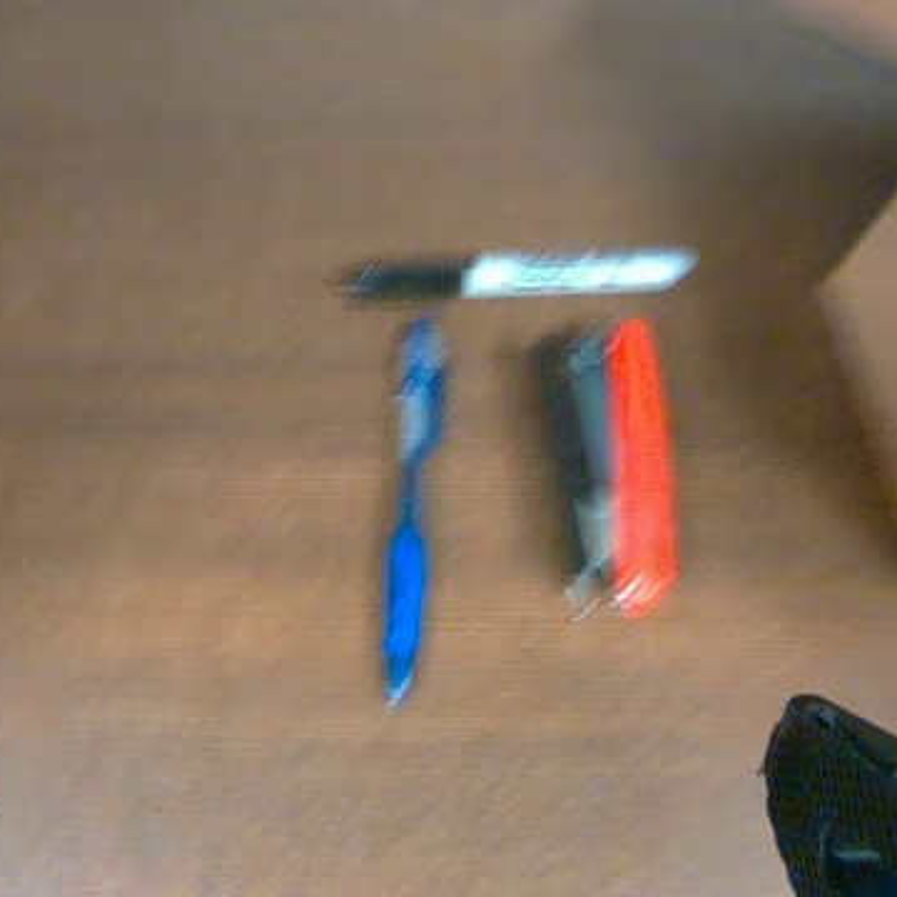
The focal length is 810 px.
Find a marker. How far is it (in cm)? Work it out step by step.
Location: (499, 275)
Opposite edges: (344, 279), (691, 269)
Size in the image = √((691 − 344)² + (279 − 269)²) = 347 px
Actual size ≈ 14.0 cm
Depth = focal length × actual size ÷ size in the image = 810 × 14.0 ÷ 347 = 32.7 cm
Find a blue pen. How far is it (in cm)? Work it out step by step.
Location: (422, 387)
Opposite edges: (406, 697), (425, 316)
Size in the image = √((425 − 406)² + (697 − 316)²) = 381 px
Actual size ≈ 14.4 cm
Depth = focal length × actual size ÷ size in the image = 810 × 14.4 ÷ 381 = 30.6 cm
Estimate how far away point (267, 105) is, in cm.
37.5
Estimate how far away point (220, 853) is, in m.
0.255
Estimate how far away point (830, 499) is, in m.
0.290
